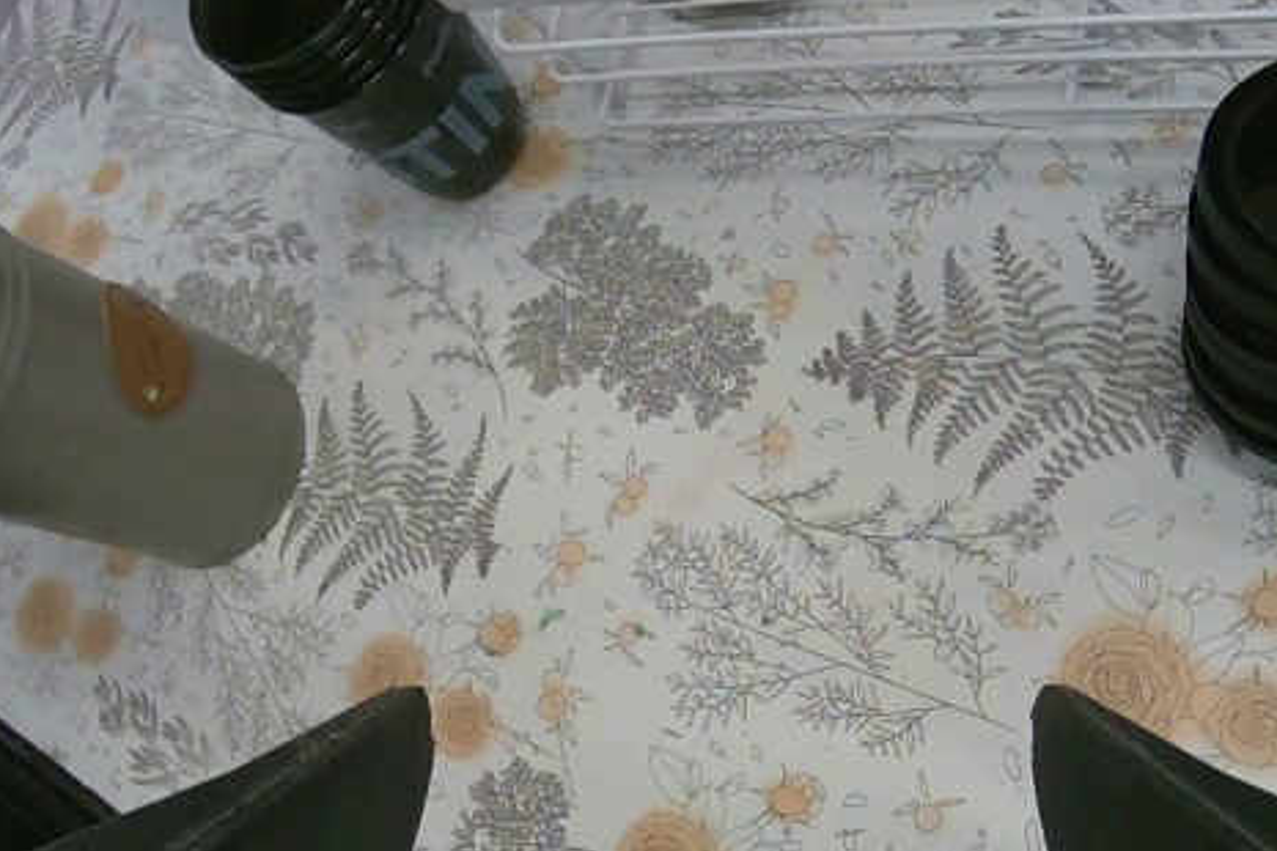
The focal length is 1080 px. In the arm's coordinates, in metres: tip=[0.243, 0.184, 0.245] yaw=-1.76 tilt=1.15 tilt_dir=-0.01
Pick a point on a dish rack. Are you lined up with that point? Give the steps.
Dish rack: pixel (959, 17)
Spot straight below the gripper: (982, 791)
Error right in the image ≈ 0.008 m (measured in the arm's xy plane; from this camera angle, the point appears left of the landing spot)
Error up in the image ≈ 0.296 m
Image right, in the arm's axes = (cos(yaw), sin(yaw)) = (cos(-1.76), sin(-1.76)) = (-0.188, -0.982)
Image up, in the arm's axes = (-sin(yaw), cos(yaw)) = (0.982, -0.188)
Move = error right × image right + error up × image up = 0.008 × (-0.188, -0.982) + 0.296 × (0.982, -0.188) = (0.289, -0.064) m
Goal = tip + move = (0.243, 0.184) + (0.289, -0.064) = (0.532, 0.120) m
Length of the move = √(0.289² + (-0.064)²) = 0.296 m
Lined up (within 0.02 m)? 0.296 ≥ 0.02, so no
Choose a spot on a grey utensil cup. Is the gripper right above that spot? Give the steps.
Grey utensil cup: pixel (86, 415)
Spot straight below the gripper: (982, 791)
Error right in the image ≈ -0.303 m
Error up in the image ≈ 0.133 m
Image right, in the arm's axes = (cos(yaw), sin(yaw)) = (cos(-1.76), sin(-1.76)) = (-0.188, -0.982)
Image up, in the arm's axes = (-sin(yaw), cos(yaw)) = (0.982, -0.188)
Move = error right × image right + error up × image up = -0.303 × (-0.188, -0.982) + 0.133 × (0.982, -0.188) = (0.188, 0.273) m
Goal = tip + move = (0.243, 0.184) + (0.188, 0.273) = (0.431, 0.457) m
Length of the move = √(0.188² + 0.273²) = 0.331 m
Lined up (within 0.02 m)? 0.331 ≥ 0.02, so no
